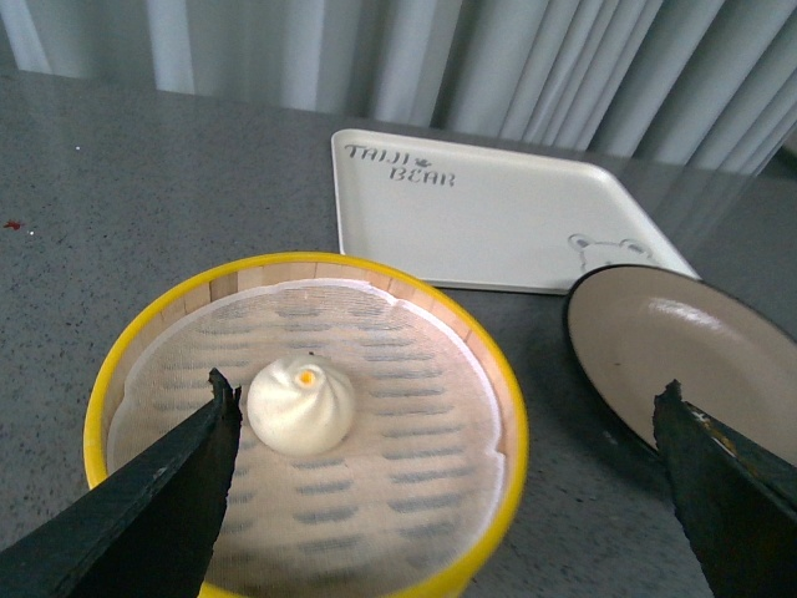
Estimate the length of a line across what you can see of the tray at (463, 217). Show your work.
Real size: about 38.7 cm
Edges: (337, 199), (671, 246)
Apparent size = sqrt((671 - 337)^2 + (246 - 199)^2) = 337 px
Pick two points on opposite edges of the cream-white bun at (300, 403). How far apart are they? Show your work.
Real size: about 5.2 cm
Edges: (296, 356), (305, 455)
Apparent size = sqrt((305 - 296)^2 + (455 - 356)^2) = 99 px
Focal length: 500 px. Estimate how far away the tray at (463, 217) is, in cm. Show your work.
Depth = focal length * real size / apparent size = 500 * 38.7 / 337 = 57.4 cm
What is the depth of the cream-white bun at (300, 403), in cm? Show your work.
Depth = focal length * real size / apparent size = 500 * 5.2 / 99 = 26.3 cm
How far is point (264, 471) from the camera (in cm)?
25.0
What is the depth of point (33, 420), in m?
0.271
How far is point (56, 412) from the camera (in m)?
0.278
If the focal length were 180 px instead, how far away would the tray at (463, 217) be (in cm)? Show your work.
Depth = focal length * real size / apparent size = 180 * 38.7 / 337 = 20.7 cm
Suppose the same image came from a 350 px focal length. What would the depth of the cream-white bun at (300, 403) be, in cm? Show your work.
Depth = focal length * real size / apparent size = 350 * 5.2 / 99 = 18.4 cm
